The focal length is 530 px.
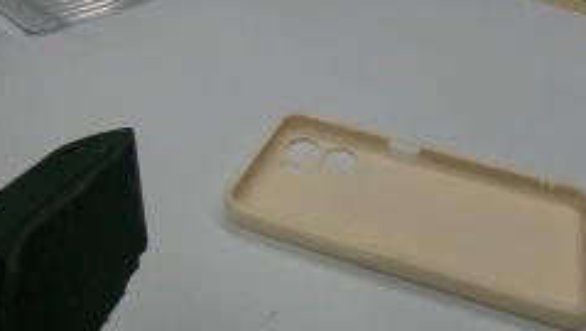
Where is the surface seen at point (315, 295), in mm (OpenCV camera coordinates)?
(10, 52, 222)

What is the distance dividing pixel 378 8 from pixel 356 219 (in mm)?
236

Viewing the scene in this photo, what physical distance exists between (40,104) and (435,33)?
0.27 m

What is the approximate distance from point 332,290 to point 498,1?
0.34 meters

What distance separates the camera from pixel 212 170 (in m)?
0.28

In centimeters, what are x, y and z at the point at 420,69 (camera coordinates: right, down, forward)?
(8.7, -6.5, 35.3)

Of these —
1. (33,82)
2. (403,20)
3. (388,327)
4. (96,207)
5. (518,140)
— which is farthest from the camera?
(403,20)

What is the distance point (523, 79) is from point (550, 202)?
12.0cm

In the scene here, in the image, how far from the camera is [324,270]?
23.1 cm

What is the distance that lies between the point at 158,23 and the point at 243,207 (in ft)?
0.69

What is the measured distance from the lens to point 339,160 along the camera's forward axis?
28.3 centimetres

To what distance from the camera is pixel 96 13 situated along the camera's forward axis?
0.41 m

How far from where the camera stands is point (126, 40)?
0.38m

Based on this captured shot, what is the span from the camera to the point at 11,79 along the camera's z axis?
336mm

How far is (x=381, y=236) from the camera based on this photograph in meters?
0.24

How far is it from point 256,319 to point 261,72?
0.592 feet

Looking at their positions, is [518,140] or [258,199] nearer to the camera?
[258,199]

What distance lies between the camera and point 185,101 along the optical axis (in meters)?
0.32

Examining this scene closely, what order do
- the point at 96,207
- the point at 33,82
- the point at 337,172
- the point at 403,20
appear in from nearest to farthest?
the point at 96,207 → the point at 337,172 → the point at 33,82 → the point at 403,20

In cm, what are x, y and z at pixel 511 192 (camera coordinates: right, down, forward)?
(11.2, 1.4, 26.4)

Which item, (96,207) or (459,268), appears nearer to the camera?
(96,207)

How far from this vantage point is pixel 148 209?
0.26 meters

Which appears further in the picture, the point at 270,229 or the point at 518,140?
the point at 518,140
